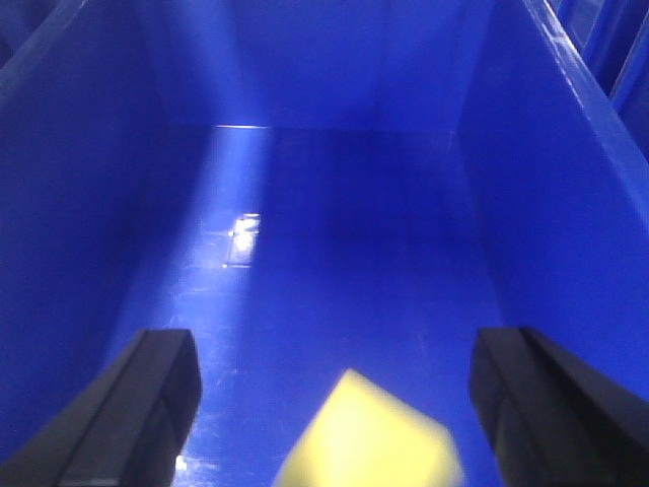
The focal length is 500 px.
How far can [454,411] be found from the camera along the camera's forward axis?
33.1 cm

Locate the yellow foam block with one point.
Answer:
[365,441]

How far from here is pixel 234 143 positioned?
20.39 inches

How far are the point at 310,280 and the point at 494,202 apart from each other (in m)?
0.164

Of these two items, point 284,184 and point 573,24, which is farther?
point 573,24

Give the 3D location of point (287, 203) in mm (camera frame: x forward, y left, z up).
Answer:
(463, 34, 22)

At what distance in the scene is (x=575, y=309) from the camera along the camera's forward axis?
0.286m

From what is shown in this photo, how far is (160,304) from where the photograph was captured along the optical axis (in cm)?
38.3

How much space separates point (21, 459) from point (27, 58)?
1.003 feet

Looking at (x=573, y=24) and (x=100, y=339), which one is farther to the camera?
(x=573, y=24)

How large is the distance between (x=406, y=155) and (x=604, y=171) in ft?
0.853

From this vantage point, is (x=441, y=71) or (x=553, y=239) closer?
(x=553, y=239)

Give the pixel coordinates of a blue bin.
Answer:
(335, 254)

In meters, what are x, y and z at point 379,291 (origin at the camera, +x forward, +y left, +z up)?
(0.396, -0.044, -0.051)

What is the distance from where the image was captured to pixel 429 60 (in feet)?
1.598

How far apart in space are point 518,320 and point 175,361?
1.018 feet

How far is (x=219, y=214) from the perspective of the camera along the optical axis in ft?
1.478

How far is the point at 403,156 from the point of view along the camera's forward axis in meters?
0.513

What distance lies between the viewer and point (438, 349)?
0.362m
